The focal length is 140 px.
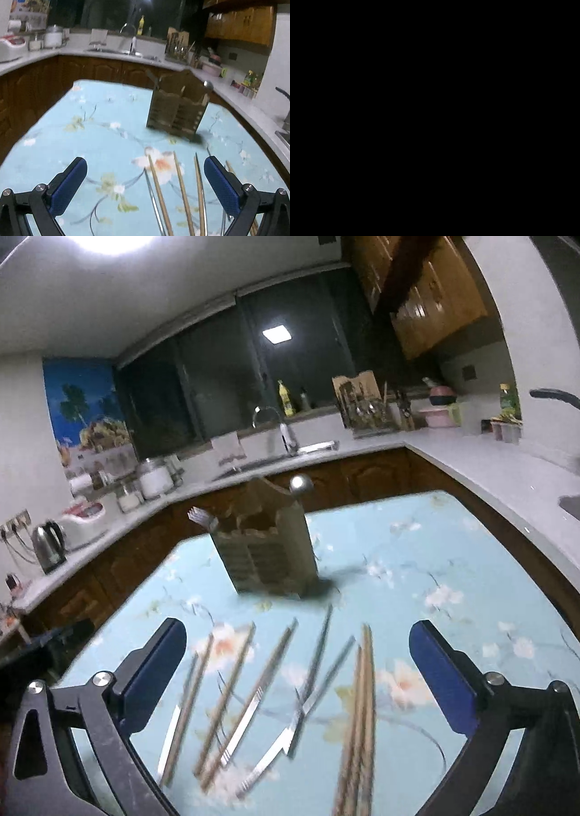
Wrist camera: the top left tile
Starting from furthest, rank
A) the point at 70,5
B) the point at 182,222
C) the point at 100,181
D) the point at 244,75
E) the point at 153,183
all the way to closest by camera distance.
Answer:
1. the point at 70,5
2. the point at 244,75
3. the point at 153,183
4. the point at 100,181
5. the point at 182,222

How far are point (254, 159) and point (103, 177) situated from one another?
0.461 m

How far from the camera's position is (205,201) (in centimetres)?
22.6

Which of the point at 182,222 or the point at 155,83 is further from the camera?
the point at 155,83

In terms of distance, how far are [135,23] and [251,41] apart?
1.465 m

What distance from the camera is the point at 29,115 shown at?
0.912 metres

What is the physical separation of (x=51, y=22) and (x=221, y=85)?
8.079 ft

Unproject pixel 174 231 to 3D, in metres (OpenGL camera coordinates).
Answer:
(0.047, -0.179, -0.171)

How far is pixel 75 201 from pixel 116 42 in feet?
6.062

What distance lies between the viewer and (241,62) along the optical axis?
125.6cm

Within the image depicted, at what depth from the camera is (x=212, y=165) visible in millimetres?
93

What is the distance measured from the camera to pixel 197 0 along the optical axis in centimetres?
144.7

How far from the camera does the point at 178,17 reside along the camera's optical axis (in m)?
1.594

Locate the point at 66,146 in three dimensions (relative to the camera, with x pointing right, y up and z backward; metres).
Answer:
(-0.174, -0.063, -0.277)

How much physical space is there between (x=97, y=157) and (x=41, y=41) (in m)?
1.721

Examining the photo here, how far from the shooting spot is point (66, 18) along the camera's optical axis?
59.29 inches

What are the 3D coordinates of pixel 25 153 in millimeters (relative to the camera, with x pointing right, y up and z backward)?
(-257, -77, -219)

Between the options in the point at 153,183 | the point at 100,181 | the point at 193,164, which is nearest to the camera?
the point at 100,181

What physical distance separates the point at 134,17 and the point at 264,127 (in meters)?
1.937

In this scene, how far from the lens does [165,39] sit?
1725 mm

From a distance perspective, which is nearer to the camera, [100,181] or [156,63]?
[100,181]

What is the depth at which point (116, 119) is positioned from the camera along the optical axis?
0.417m

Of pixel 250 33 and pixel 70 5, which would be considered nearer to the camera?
pixel 250 33
